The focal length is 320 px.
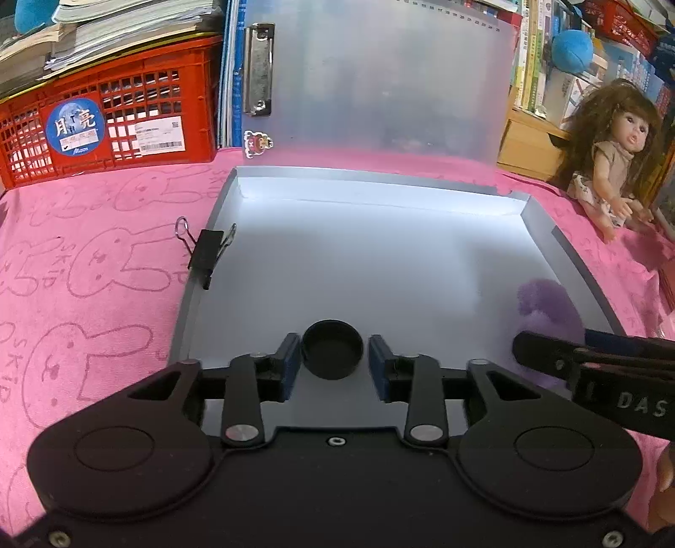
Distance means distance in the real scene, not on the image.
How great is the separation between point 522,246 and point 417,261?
0.127m

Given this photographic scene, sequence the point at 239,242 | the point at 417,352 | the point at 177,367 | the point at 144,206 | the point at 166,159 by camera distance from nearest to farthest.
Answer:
the point at 177,367 → the point at 417,352 → the point at 239,242 → the point at 144,206 → the point at 166,159

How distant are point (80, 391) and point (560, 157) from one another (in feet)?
2.042

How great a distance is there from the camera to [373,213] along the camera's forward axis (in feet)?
0.872

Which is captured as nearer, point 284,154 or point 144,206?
point 144,206

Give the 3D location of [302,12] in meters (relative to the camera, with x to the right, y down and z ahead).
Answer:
(-0.034, -0.255, 0.239)

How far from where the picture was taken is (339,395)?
0.155 metres

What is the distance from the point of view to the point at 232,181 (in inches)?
9.53

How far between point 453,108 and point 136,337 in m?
0.395

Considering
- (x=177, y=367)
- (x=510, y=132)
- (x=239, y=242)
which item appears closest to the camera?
(x=177, y=367)

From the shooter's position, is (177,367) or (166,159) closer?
(177,367)

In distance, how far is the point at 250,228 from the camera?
0.773 ft

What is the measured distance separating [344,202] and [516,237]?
175 mm

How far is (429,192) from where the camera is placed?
0.276m

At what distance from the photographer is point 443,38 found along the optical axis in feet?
0.899

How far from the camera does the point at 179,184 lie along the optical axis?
0.937ft

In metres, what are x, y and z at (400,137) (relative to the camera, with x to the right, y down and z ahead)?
(0.077, -0.153, 0.349)

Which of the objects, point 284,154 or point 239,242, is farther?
point 284,154

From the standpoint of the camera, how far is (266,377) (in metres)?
0.095

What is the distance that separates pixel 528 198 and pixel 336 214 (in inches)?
8.28

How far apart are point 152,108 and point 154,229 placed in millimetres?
155

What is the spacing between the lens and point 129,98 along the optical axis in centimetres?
25.5

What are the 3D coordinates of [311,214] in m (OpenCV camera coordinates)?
(-0.021, -0.042, 0.256)
